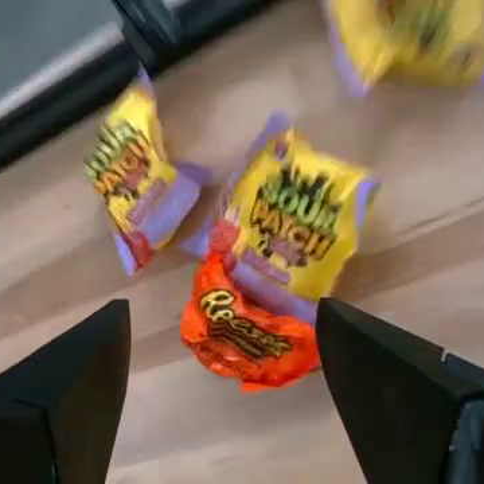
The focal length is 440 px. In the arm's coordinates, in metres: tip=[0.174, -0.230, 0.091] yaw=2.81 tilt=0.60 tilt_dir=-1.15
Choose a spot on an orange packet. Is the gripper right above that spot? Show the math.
Orange packet: at (241, 330)
Spot straight below the gripper: (295, 297)
Error right in the picture ≈ -0.021 m
Error up in the picture ≈ -0.015 m
Picture right, in the arm's axes = (cos(yaw), sin(yaw)) = (cos(2.81), sin(2.81)) = (-0.946, 0.326)
Picture up, in the arm's axes = (-sin(yaw), cos(yaw)) = (-0.326, -0.946)
Move = error right × picture right + error up × picture up = -0.021 × (-0.946, 0.326) + (-0.015) × (-0.326, -0.946) = (0.025, 0.007) m
New position = tip + move = (0.174, -0.230) + (0.025, 0.007) = (0.199, -0.223) m
Length of the move = √(0.025² + 0.007²) = 0.026 m
Lined up (within 0.02 m)? 0.026 ≥ 0.02, so no
